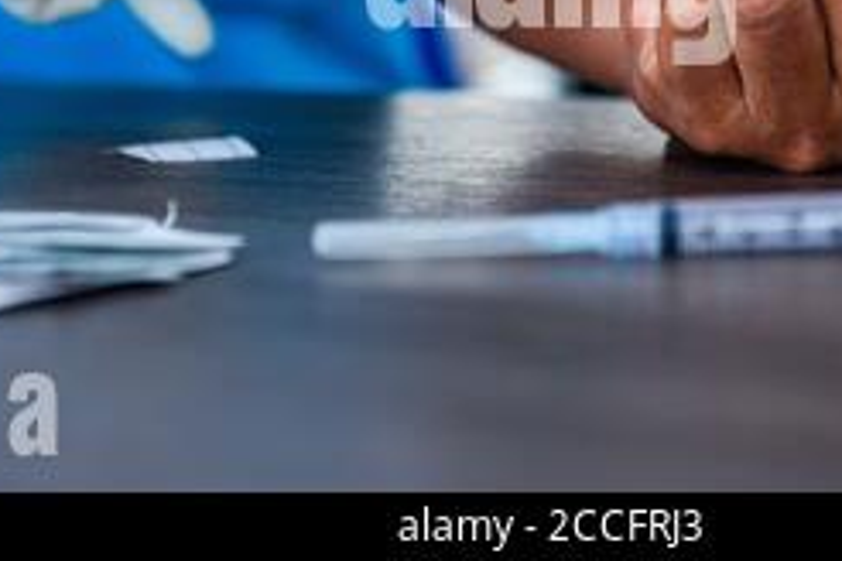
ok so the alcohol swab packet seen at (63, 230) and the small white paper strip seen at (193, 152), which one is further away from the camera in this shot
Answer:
The small white paper strip
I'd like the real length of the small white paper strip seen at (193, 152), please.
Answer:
31 mm
